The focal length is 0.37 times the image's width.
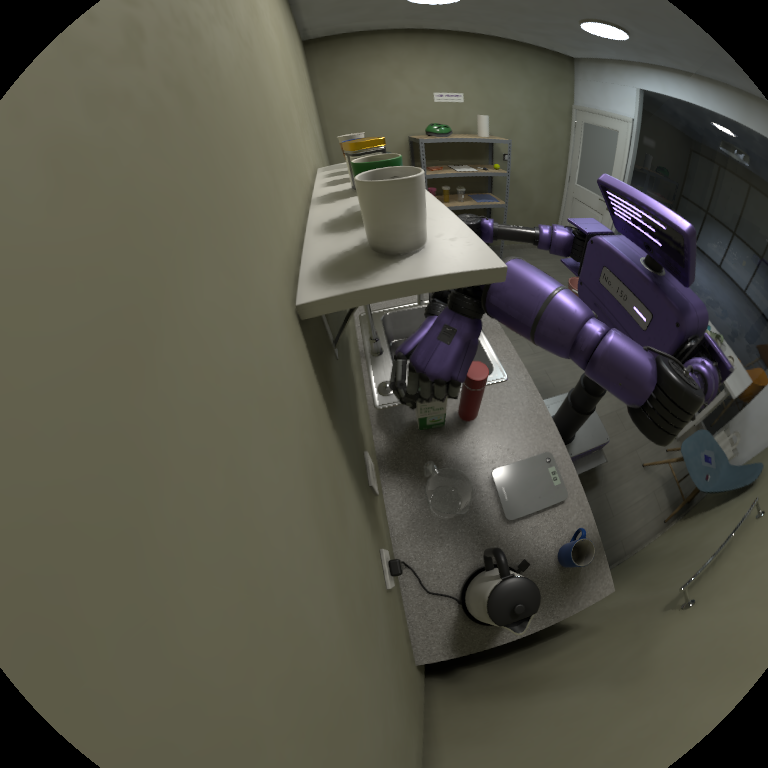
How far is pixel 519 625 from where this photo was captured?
406 mm

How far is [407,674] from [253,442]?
60.6 centimetres

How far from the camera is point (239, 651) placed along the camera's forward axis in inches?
2.62

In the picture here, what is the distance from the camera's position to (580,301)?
1.288 ft

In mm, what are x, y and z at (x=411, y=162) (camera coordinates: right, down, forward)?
(271, -2185, 2244)

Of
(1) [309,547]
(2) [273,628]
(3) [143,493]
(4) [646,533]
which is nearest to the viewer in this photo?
(3) [143,493]

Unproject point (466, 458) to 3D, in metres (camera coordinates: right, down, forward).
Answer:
(0.256, 0.232, 0.849)

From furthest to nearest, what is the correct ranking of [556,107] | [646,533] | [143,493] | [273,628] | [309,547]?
1. [556,107]
2. [646,533]
3. [309,547]
4. [273,628]
5. [143,493]

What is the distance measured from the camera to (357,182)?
0.258 m

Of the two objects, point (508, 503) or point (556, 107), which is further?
point (556, 107)

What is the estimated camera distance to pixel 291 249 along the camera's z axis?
1.018ft

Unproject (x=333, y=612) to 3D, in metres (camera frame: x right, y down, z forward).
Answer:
(-0.040, 0.179, 0.174)

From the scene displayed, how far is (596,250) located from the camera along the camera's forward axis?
73.7cm

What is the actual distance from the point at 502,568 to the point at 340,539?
0.431 meters

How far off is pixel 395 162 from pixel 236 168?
0.271 m

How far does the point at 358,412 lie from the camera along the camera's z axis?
2.259ft

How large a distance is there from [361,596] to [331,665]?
14.6 centimetres

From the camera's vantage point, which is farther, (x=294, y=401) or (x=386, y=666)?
(x=386, y=666)

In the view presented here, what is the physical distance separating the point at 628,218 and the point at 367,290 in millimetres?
837

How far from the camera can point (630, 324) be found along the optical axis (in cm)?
68.7

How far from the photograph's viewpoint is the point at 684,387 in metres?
0.251

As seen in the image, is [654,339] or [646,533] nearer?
[654,339]

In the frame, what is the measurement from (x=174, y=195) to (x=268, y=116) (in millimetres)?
314
